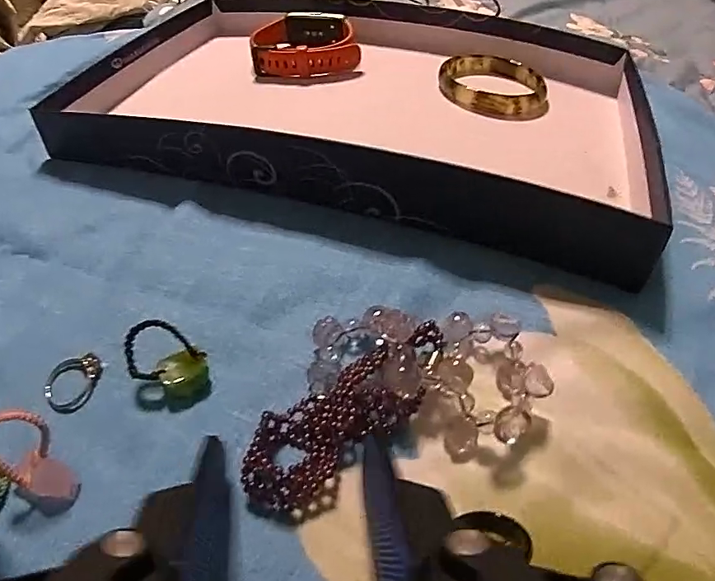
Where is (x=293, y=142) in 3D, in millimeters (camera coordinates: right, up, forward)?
(-22, 54, 178)

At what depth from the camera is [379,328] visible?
0.490 feet

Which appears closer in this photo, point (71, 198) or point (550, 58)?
point (71, 198)

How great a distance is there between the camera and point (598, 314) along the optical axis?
0.521 feet

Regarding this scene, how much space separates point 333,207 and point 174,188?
0.241 ft

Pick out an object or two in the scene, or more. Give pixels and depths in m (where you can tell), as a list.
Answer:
- navy tray [353, 184]: 0.183 m
- purple bead bracelet [329, 431]

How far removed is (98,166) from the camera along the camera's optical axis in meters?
0.23

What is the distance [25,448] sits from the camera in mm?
125

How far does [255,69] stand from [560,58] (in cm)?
18.9

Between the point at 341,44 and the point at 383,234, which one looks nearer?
the point at 383,234

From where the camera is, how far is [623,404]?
135 mm

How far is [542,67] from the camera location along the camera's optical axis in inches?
11.17

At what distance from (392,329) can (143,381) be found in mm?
78

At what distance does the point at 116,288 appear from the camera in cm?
17.0

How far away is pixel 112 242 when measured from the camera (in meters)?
0.19

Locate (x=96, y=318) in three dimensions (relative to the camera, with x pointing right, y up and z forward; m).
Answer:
(-0.091, -0.009, 0.161)

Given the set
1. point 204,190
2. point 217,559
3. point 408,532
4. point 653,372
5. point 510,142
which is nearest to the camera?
point 408,532

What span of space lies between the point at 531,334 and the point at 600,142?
0.14 m
